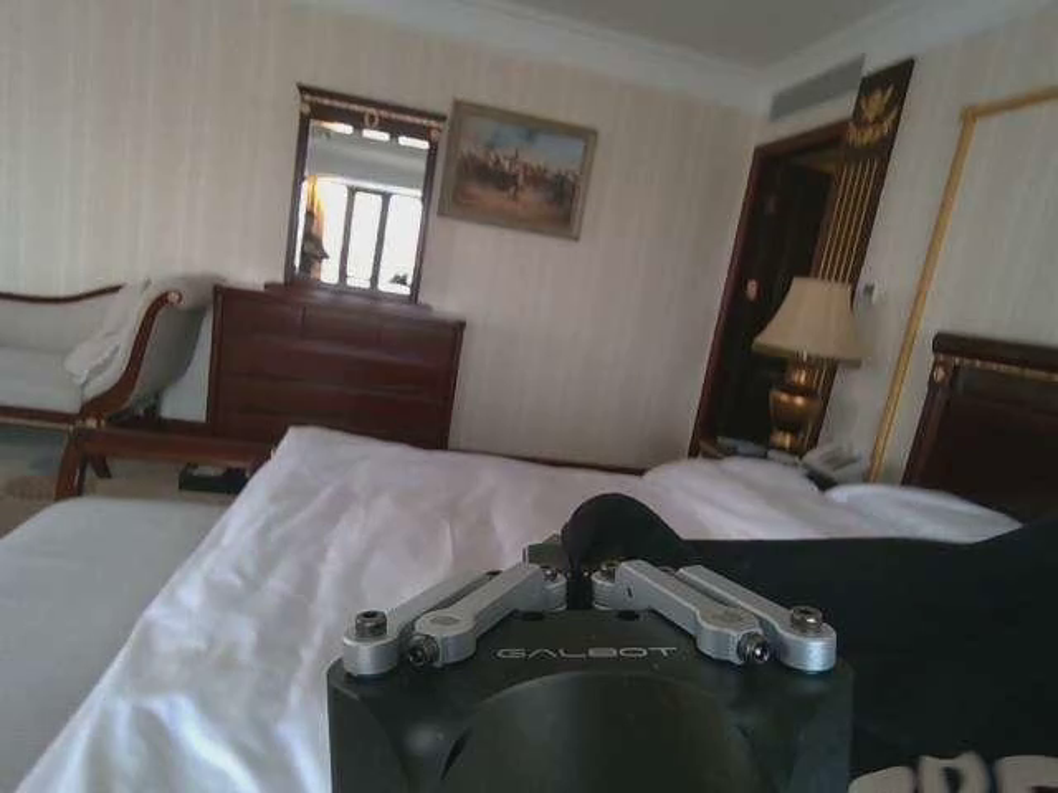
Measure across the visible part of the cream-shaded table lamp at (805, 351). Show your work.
Physical size: about 58.5 cm
Edges: (770, 411), (846, 284)
Size in pixels = sqrt((846 - 770)^2 + (411 - 284)^2) = 148 px
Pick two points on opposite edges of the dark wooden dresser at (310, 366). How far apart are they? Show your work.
Physical size: about 113.0 cm
Edges: (212, 360), (454, 377)
Size in pixels = sqrt((454 - 212)^2 + (377 - 360)^2) = 243 px
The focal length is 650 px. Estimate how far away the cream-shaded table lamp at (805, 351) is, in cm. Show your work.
Distance from the camera = focal length * physical size / size in pixels = 650 * 58.5 / 148 = 256.9 cm
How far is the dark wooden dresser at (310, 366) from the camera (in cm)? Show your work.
Distance from the camera = focal length * physical size / size in pixels = 650 * 113.0 / 243 = 302.3 cm
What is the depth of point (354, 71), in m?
3.284
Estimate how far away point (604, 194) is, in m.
3.665
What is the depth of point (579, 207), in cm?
364.7
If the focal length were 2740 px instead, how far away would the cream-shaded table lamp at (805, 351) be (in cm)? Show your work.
Distance from the camera = focal length * physical size / size in pixels = 2740 * 58.5 / 148 = 1083.0 cm
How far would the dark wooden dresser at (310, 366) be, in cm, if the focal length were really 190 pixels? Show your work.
Distance from the camera = focal length * physical size / size in pixels = 190 * 113.0 / 243 = 88.4 cm
